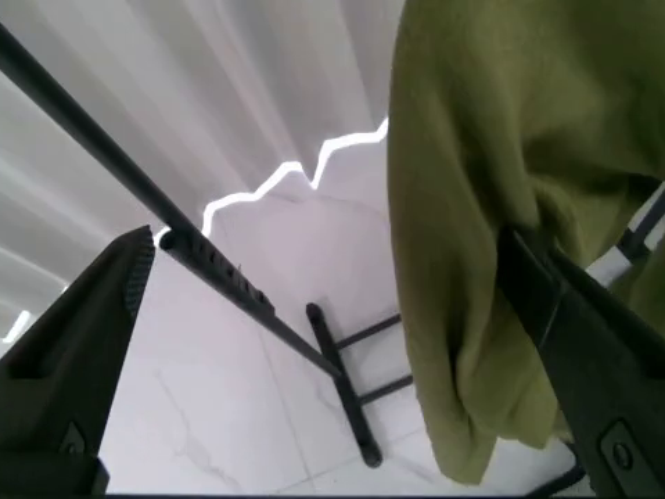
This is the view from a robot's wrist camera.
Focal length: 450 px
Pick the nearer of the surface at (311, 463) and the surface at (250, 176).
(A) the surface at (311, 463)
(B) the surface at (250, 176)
A

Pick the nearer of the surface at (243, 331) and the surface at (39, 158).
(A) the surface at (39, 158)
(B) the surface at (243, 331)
A

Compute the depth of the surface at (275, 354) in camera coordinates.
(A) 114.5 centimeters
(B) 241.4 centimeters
A

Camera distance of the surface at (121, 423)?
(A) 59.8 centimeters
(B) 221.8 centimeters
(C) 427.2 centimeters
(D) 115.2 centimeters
D

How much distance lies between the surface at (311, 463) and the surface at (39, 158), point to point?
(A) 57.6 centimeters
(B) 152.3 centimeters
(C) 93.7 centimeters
C

